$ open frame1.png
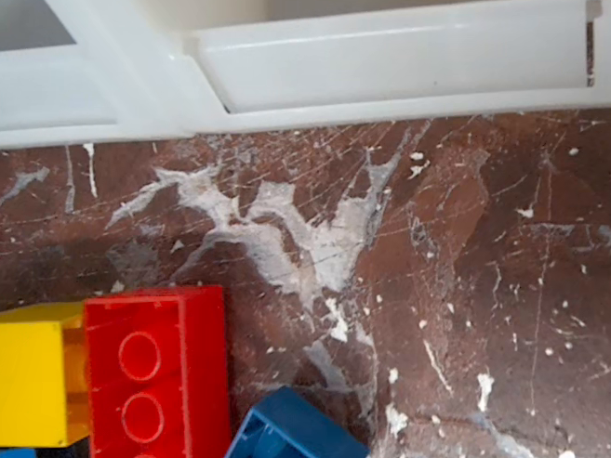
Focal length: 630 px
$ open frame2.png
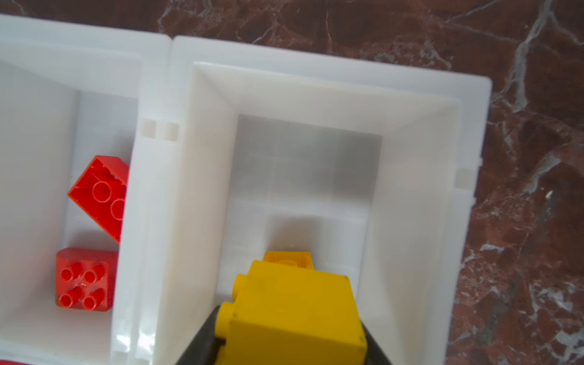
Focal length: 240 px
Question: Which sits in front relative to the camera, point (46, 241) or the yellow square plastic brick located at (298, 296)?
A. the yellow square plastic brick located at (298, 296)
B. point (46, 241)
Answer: A

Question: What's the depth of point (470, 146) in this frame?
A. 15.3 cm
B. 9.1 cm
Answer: B

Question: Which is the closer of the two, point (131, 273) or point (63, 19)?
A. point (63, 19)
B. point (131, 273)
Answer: B

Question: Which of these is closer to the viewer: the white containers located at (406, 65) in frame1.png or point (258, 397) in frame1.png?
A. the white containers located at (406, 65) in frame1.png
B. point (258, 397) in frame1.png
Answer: A

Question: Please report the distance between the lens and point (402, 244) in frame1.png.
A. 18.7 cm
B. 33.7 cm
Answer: A

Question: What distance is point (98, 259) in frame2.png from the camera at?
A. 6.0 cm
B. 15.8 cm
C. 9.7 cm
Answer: B

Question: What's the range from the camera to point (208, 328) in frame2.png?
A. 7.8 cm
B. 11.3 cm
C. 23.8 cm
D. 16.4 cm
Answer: A

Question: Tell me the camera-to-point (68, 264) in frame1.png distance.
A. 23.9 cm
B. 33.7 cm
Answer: A

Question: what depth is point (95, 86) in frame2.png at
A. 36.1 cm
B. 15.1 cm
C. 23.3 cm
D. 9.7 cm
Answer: B

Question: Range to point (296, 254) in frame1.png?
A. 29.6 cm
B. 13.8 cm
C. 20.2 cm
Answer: C

